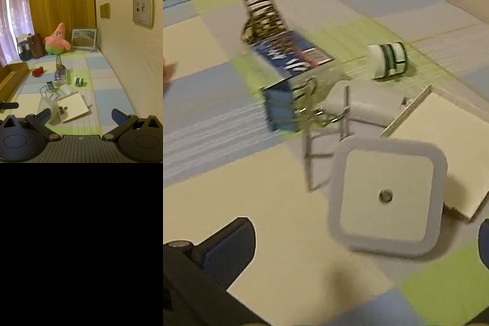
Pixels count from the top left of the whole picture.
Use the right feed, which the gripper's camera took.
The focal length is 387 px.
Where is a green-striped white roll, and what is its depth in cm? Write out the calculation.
Location: (388, 61)
Edge pixels: (371, 63), (408, 58)
Size in the image = √((408 - 371)² + (63 - 58)²) = 37 px
Real size ≈ 3.5 cm
Depth = focal length × real size / size in the image = 387 × 3.5 / 37 = 36.6 cm
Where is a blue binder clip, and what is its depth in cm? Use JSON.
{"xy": [283, 108], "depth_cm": 29.2}
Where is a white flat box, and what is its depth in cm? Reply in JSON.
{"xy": [456, 144], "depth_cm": 28.1}
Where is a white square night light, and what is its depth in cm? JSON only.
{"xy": [386, 196], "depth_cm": 21.2}
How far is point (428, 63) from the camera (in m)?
0.381
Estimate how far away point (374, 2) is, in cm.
48.7
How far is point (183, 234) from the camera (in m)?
0.233
